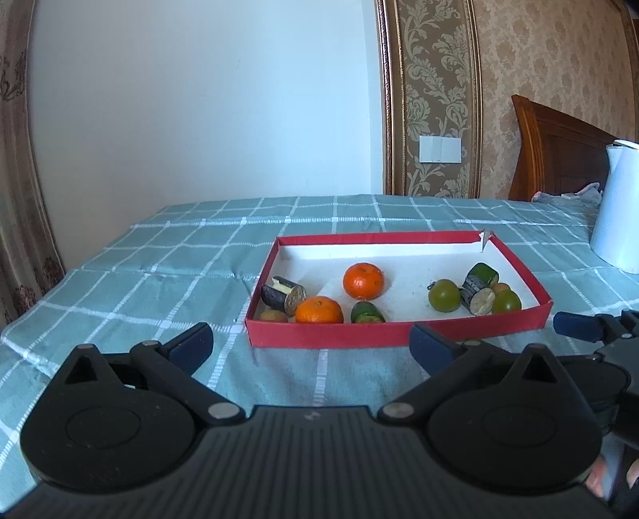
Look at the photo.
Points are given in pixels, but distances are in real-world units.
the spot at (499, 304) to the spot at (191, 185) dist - 0.879 m
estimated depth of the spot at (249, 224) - 0.562 m
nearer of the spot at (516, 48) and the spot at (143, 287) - The spot at (143, 287)
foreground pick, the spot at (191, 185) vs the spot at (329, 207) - The spot at (329, 207)
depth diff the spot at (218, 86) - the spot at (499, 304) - 0.509 m
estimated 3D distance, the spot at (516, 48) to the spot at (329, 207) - 1.136 m
